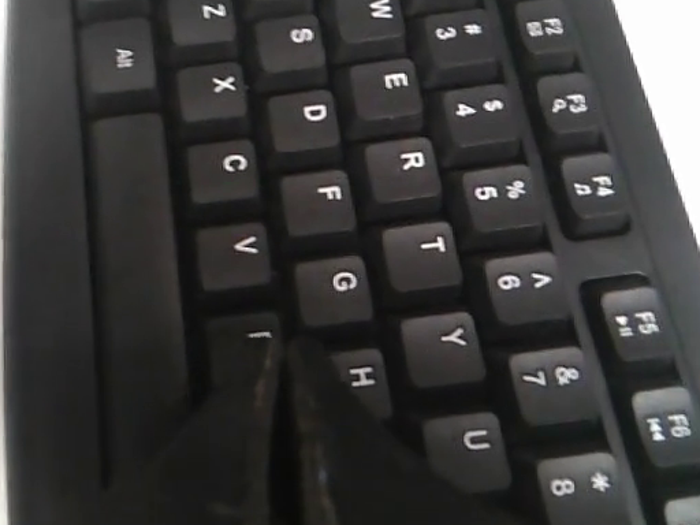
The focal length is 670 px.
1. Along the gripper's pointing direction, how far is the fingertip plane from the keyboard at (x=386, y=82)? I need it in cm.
5.1cm in the pointing direction.
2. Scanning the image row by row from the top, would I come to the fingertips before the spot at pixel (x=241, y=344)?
No.
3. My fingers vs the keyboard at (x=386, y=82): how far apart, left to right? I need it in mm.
24mm to the right to line up with the keyboard at (x=386, y=82).
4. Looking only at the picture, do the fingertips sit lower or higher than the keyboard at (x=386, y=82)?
In the picture, the fingertips appear lower than the keyboard at (x=386, y=82).
